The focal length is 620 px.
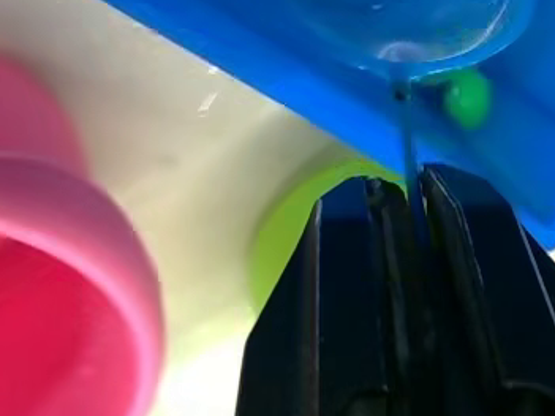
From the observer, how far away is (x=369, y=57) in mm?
157

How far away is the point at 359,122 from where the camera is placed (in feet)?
0.48

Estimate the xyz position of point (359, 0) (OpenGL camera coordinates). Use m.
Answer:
(0.023, 0.058, -0.167)

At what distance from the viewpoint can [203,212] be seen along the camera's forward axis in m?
0.25

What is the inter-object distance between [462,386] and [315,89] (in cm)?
9.1

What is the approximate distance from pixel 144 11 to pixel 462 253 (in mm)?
79

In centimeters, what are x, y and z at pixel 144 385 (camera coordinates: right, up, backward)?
(-3.0, -4.1, -15.3)

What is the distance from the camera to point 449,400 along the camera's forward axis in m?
0.06

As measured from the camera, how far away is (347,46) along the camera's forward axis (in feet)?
0.52

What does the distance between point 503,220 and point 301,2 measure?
0.11m

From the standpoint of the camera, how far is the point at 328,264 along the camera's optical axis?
0.226ft

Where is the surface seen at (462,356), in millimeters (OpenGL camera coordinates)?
(19, -15, -62)

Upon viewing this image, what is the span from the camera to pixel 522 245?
0.07m

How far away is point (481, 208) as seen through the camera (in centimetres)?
7.3

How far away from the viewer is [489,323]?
2.35 inches
